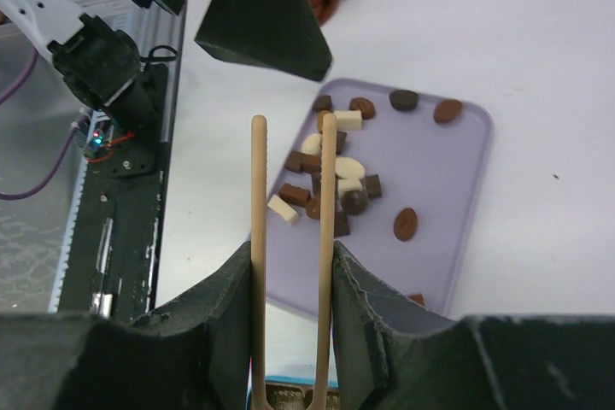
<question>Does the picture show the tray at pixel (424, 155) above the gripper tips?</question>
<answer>Yes.</answer>
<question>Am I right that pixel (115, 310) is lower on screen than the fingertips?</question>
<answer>Yes.</answer>
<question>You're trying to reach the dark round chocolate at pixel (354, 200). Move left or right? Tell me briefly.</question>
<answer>The dark round chocolate at pixel (354, 200)? right.</answer>
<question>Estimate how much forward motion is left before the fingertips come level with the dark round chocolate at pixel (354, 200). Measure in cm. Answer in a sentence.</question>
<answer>The dark round chocolate at pixel (354, 200) is 17.7 cm ahead.</answer>
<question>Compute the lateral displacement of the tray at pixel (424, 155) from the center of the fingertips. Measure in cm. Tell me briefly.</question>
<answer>15.3 cm to the right or so.</answer>
